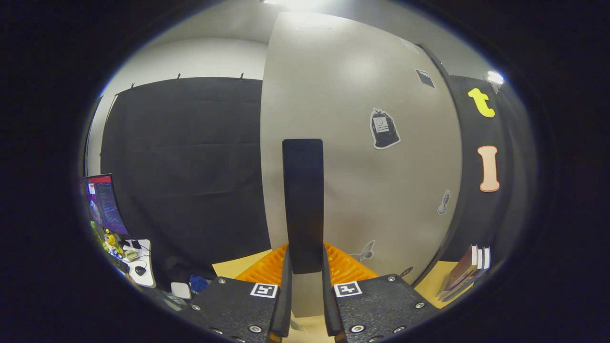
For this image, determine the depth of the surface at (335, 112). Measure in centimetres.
15.1 centimetres
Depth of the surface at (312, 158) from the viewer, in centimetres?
12.6 centimetres
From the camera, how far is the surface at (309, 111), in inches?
5.9 inches
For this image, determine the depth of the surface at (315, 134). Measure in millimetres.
153 millimetres
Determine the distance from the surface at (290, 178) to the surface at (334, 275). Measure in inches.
3.7 inches
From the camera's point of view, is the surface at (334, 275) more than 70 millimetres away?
yep
